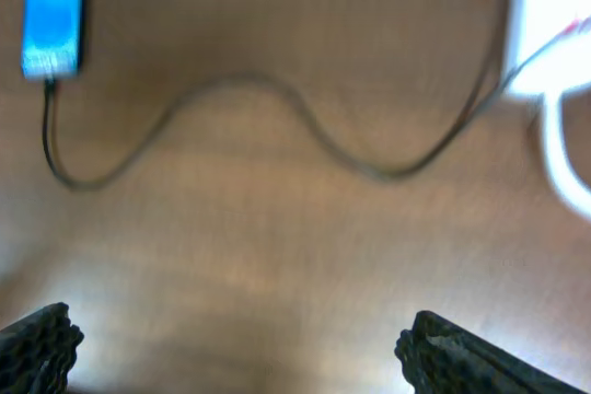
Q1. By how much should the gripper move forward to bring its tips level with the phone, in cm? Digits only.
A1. 35.6

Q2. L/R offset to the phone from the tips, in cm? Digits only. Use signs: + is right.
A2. -22.1

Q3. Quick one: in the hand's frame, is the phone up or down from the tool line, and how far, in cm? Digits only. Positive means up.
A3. +4.6

